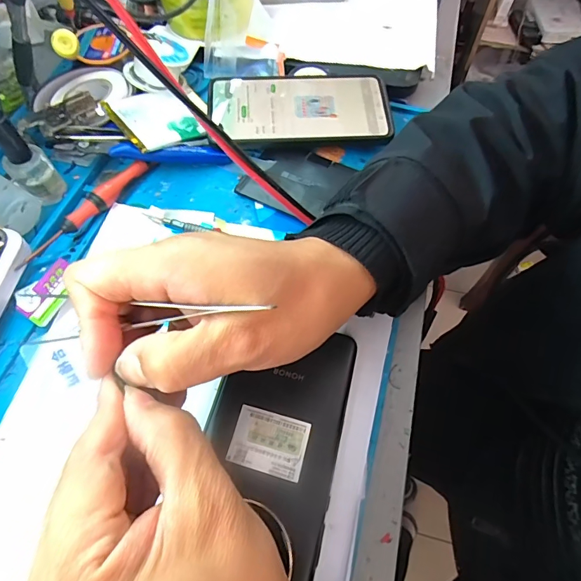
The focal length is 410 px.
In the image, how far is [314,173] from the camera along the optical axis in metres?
0.324

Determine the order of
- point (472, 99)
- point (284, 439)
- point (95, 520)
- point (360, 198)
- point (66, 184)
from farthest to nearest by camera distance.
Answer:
point (66, 184), point (472, 99), point (284, 439), point (360, 198), point (95, 520)

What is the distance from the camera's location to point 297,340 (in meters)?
0.172

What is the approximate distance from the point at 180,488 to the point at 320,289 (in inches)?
3.61

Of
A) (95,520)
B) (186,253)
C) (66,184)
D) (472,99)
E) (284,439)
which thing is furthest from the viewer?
(66,184)

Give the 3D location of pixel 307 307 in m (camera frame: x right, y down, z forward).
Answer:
(0.007, 0.007, 0.173)

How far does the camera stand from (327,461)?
0.754ft

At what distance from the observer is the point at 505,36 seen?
1.306 metres

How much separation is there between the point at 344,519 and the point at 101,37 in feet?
1.402

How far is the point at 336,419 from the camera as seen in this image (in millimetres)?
241

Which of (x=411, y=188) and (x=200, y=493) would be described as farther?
(x=411, y=188)

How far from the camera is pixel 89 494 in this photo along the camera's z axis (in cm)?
13.2

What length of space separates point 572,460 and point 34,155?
459 millimetres

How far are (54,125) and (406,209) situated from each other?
0.927 ft

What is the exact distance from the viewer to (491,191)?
0.776ft

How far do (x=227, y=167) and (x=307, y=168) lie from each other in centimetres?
6.4

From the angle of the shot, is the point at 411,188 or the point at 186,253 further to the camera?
the point at 411,188

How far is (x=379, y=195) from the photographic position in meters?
0.208

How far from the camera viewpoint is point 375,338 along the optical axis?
26.3cm

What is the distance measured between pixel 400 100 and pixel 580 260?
0.198m

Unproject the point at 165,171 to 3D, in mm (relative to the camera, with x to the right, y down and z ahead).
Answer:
(-102, -97, 328)

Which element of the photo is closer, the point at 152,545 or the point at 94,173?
the point at 152,545

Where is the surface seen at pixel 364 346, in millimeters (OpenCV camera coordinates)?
(47, 35, 262)
